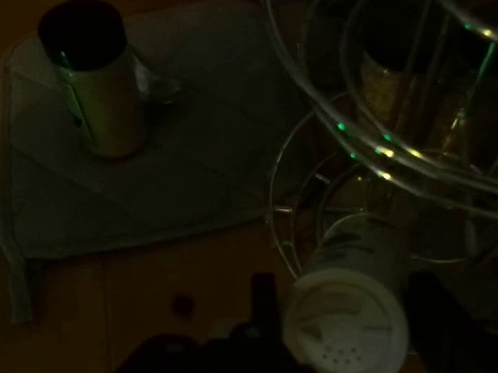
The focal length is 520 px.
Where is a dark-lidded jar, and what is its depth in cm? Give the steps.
Pixel: (95, 79)
Opposite edges: (63, 92), (133, 63)
Apparent size = sqrt((133 - 63)**2 + (92 - 63)**2) = 76 px
Actual size ~ 4.3 cm
Distance = focal length * actual size / apparent size = 520 * 4.3 / 76 = 29.4 cm
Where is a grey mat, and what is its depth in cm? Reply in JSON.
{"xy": [191, 164], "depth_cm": 33.9}
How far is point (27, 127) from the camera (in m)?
0.354
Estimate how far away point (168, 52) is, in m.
0.392
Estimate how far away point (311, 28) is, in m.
0.393
